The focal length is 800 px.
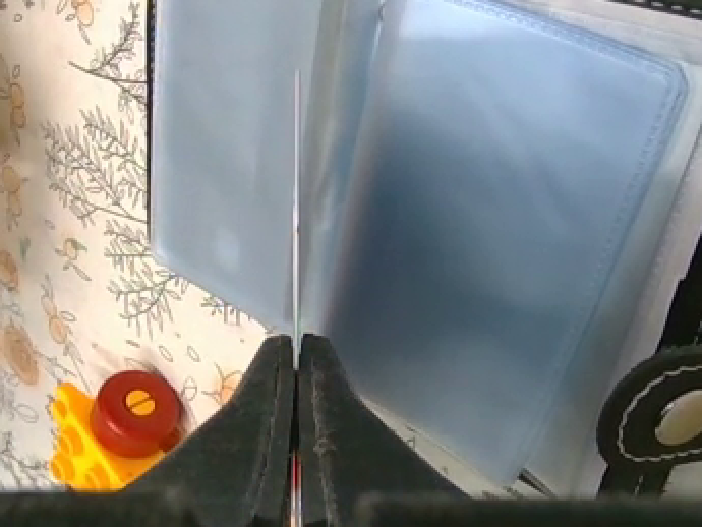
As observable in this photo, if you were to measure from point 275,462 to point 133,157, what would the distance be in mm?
176

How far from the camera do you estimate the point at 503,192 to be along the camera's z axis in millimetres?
152

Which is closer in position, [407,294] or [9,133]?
[407,294]

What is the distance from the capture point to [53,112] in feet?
0.87

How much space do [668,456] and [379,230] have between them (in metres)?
0.08

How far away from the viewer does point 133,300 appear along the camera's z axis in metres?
0.27

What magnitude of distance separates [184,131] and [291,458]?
0.13 meters

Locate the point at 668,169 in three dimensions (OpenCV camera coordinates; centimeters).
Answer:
(5.1, -1.5, 13.2)

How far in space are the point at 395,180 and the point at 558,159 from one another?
37 millimetres

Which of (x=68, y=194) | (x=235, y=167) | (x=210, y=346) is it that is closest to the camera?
(x=235, y=167)

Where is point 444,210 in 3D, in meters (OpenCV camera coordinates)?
(0.019, -0.011, 0.162)

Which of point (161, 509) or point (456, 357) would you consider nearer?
point (161, 509)

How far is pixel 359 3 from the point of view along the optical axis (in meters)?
0.16

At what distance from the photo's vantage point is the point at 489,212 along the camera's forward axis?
6.11 inches

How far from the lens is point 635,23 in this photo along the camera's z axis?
0.13 m

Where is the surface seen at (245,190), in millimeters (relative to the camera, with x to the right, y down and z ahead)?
(-27, -18, 197)

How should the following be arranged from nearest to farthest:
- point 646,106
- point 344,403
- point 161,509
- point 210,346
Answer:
point 161,509 → point 344,403 → point 646,106 → point 210,346

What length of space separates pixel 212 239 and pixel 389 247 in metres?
0.06

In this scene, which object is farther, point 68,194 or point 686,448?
point 68,194

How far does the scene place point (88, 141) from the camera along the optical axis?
10.12 inches

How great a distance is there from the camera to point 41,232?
0.29m

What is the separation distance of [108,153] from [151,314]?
0.05 metres

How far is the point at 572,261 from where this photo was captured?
14.7 centimetres
